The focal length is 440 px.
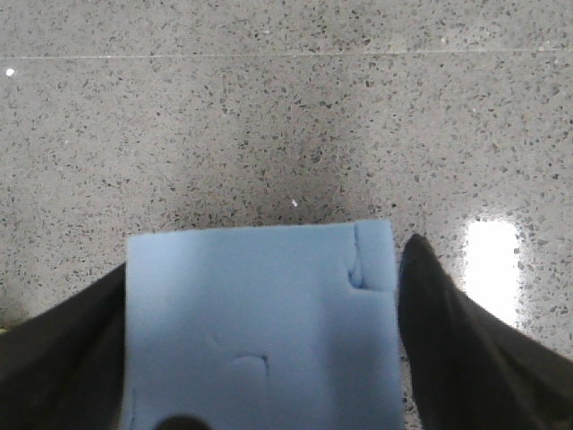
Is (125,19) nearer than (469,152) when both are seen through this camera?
No

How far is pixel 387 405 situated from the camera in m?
0.090

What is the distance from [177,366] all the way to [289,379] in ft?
0.075

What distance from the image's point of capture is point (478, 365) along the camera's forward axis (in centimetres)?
7.7

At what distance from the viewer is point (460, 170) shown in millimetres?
207

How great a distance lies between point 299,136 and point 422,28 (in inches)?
3.20

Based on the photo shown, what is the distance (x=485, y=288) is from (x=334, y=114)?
10.9 cm

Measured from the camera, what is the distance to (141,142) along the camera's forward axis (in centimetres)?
25.0

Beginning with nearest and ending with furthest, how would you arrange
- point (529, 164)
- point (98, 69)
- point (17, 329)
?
point (17, 329) → point (529, 164) → point (98, 69)

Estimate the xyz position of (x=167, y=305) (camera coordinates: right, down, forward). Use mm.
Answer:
(-25, 23, 92)

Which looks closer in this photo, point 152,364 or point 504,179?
point 152,364

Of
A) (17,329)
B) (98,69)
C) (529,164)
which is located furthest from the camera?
(98,69)

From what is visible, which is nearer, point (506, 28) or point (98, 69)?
point (506, 28)

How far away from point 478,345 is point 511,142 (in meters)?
0.152

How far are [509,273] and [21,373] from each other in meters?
0.191

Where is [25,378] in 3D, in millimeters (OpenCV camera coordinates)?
(-38, 27, 64)

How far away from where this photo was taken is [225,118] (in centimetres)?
24.0

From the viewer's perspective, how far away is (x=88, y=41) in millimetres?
269

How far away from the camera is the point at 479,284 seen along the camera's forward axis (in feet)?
0.651

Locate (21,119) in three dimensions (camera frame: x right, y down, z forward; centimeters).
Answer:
(-16.3, -4.6, 27.2)

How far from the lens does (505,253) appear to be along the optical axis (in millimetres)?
198

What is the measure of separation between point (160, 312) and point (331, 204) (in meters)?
0.138

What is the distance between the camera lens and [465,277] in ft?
0.656
